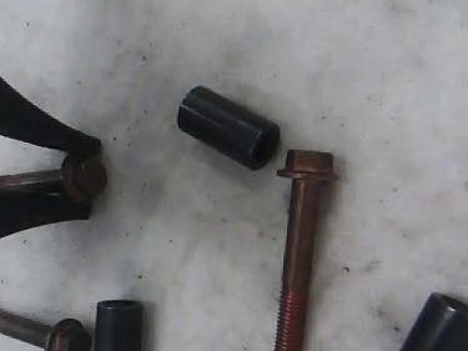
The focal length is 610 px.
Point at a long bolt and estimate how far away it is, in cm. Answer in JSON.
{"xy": [310, 169], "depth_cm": 19.3}
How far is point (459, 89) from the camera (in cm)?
18.6
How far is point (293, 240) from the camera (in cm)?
20.1
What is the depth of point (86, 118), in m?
0.252
